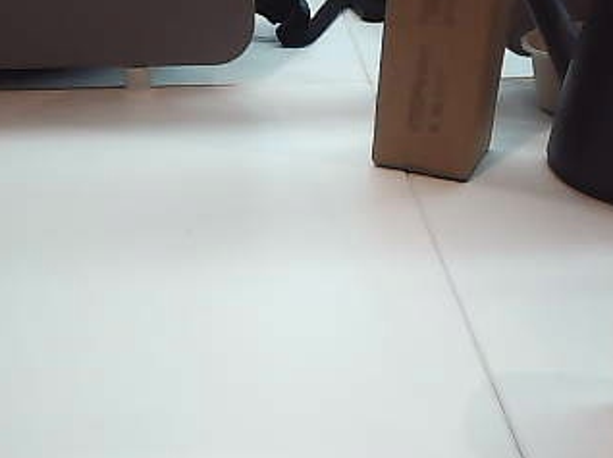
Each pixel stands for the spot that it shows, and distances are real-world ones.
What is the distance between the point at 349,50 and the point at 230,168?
313mm

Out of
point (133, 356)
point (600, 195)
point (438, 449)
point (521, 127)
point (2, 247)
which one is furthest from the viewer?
point (521, 127)

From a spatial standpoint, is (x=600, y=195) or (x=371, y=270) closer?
(x=371, y=270)

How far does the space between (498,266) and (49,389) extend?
9.63 inches

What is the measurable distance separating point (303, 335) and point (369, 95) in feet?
1.22

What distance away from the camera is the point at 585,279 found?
1.529ft

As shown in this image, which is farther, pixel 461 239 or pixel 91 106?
pixel 91 106

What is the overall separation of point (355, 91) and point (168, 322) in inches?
15.15

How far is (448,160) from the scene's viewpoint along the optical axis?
22.73 inches

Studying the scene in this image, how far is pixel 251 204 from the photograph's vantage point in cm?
54.8

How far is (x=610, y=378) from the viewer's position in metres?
0.39

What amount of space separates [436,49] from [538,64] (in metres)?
0.17

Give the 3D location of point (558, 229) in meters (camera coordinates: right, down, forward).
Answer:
(0.146, 0.001, 0.518)

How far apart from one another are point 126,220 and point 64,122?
7.55 inches

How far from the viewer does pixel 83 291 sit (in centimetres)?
45.0

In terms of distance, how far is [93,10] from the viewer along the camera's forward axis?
0.72m

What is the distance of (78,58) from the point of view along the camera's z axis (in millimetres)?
736

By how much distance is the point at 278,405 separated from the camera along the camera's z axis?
0.37 meters

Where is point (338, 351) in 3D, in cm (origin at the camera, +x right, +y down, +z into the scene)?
(1.5, 5.7, 40.3)

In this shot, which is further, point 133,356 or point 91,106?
point 91,106

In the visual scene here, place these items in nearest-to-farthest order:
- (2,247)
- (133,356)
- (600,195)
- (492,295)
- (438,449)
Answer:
(438,449)
(133,356)
(492,295)
(2,247)
(600,195)

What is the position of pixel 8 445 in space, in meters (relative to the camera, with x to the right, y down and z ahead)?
(-0.119, 0.086, 0.340)

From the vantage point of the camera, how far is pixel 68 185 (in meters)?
0.57
